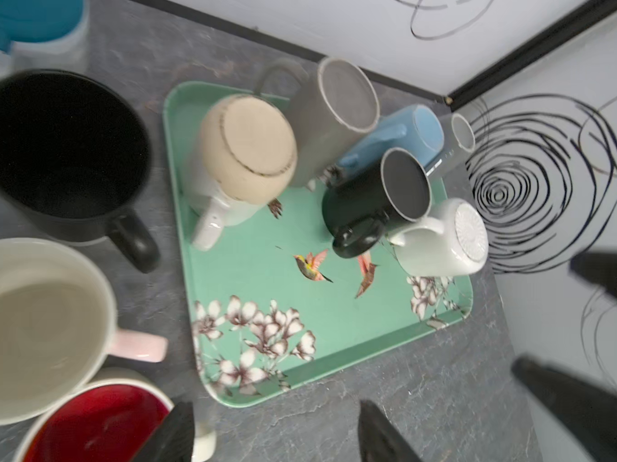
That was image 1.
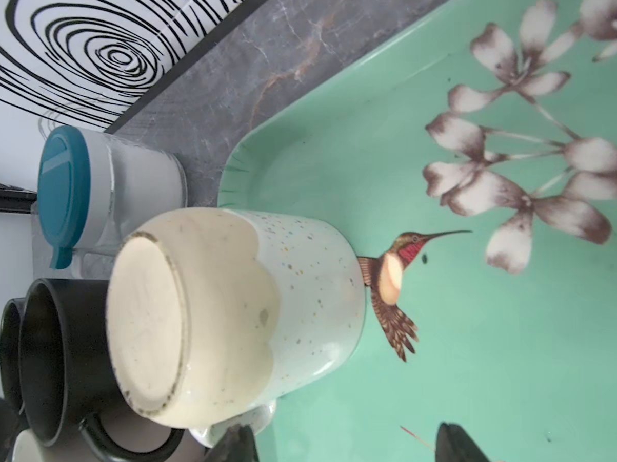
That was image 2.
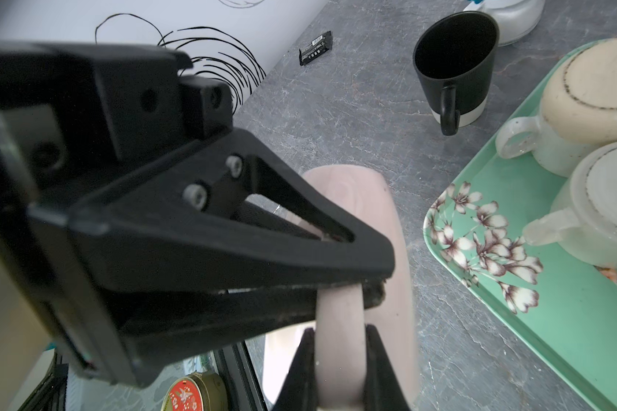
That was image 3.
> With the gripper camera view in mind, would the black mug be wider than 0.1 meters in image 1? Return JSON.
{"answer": false}
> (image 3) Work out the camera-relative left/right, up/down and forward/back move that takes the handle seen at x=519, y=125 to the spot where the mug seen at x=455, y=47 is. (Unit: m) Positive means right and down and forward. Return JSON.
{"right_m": -0.036, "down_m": -0.110, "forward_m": 0.061}
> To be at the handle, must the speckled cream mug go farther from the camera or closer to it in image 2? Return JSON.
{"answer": "farther"}
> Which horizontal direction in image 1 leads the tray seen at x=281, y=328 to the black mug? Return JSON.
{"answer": "right"}
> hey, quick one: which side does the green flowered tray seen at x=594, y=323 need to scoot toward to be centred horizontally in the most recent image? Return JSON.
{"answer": "left"}
